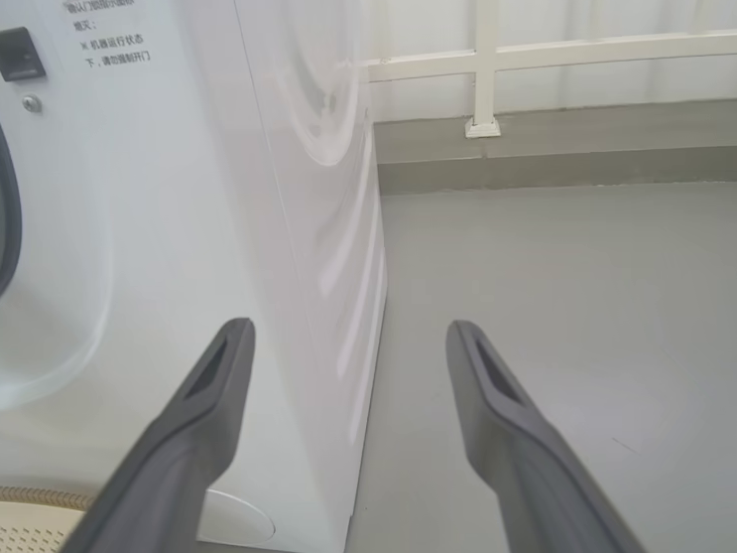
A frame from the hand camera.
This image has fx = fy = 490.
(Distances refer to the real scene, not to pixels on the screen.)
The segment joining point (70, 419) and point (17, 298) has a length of 10.5 centimetres.
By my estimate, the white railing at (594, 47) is 102.6 centimetres from the camera.
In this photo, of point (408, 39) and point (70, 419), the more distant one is point (408, 39).
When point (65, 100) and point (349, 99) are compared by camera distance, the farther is point (349, 99).
